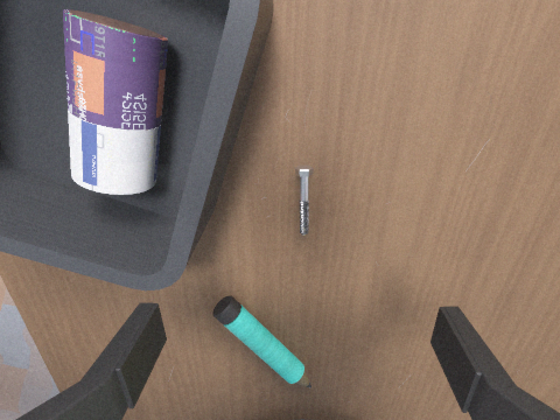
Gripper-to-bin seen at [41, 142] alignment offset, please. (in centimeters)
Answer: 12.3 cm to the left and 4.1 cm up should do it.
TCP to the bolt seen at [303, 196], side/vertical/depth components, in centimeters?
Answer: The fingertips need to go 0.2 cm to the right, 1.4 cm up and 7.4 cm forward.
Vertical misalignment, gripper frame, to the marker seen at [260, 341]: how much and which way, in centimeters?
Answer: Move 8.2 cm down.
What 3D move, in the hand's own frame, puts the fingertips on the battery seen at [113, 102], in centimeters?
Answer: Head 6.6 cm to the left, 6.3 cm up and 4.2 cm forward.
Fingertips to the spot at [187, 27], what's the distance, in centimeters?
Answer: Close to 12.3 cm.
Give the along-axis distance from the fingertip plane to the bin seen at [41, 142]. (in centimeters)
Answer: 7.5 cm in the pointing direction.
